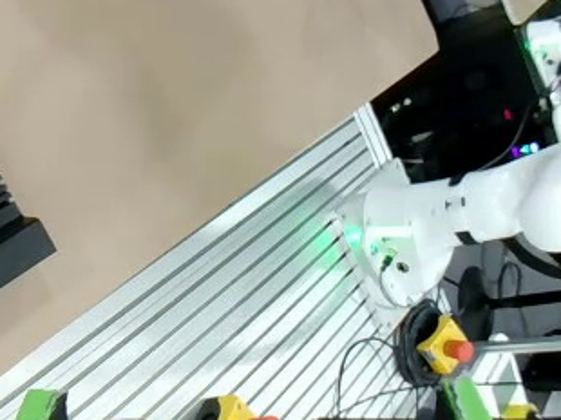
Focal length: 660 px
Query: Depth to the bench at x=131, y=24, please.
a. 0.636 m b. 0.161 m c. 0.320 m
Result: a
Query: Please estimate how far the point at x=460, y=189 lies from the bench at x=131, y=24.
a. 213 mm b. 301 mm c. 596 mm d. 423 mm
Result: c
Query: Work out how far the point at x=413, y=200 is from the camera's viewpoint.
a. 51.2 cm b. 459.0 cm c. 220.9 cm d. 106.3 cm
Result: d
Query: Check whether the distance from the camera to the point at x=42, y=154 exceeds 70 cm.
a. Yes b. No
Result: b
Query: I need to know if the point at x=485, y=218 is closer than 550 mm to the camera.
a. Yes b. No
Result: b
